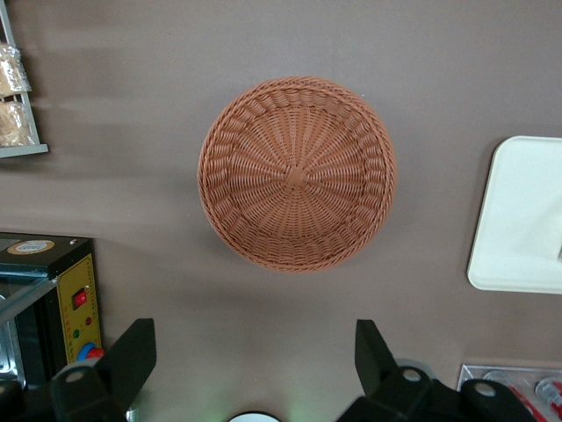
When you look at this picture and think about how far things are from the camera, which would you say is nearer, point (424, 331) or the basket located at (298, 171)? Answer in JSON.
Answer:
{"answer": "basket located at (298, 171)"}
distance the tray located at (522, 215) and the basket located at (298, 171)
Measure in millimeters. Answer in JSON.
Answer:
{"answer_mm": 385}
the camera and point (469, 271) less than 460 millimetres apart? Answer in JSON.
Answer:
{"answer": false}
What is the Euclidean distance between point (160, 233) and point (389, 109) in millimeters? Answer in JSON.
Answer:
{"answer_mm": 431}
What's the camera's distance to the tray located at (522, 215) in millimeters? Answer in JSON.
Answer:
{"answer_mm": 567}
What depth would a depth sensor at the camera report for point (160, 233) in millimeters? Answer in JSON.
Answer:
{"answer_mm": 592}
Is point (389, 109) out past 700 millimetres from the camera? Answer in JSON.
Answer:
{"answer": false}
What's the 3D distance point (290, 269) to point (397, 156) in millimeters? Answer in JSON.
Answer:
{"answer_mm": 250}
